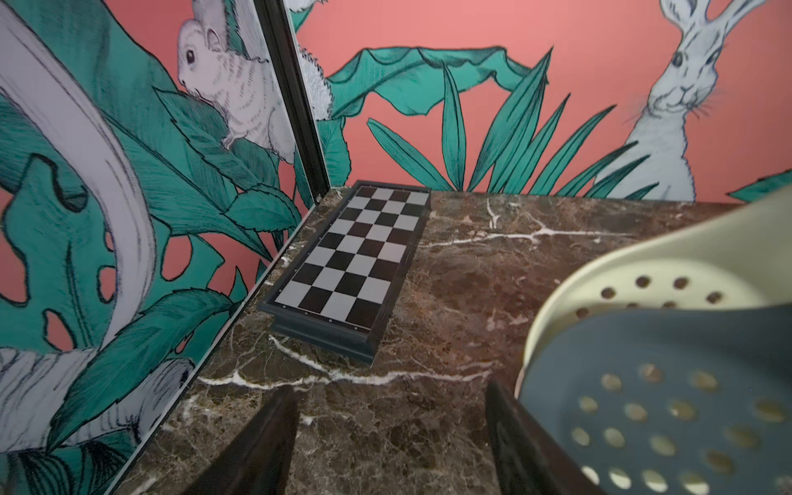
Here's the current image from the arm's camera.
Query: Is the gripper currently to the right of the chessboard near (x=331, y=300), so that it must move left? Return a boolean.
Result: true
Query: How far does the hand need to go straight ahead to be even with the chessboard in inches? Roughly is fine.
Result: 6 in
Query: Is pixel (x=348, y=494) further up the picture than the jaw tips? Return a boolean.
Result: false
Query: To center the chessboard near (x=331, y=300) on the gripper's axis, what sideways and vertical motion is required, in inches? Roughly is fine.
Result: 2 in left, 4 in down
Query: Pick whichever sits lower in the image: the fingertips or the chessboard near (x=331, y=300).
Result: the fingertips
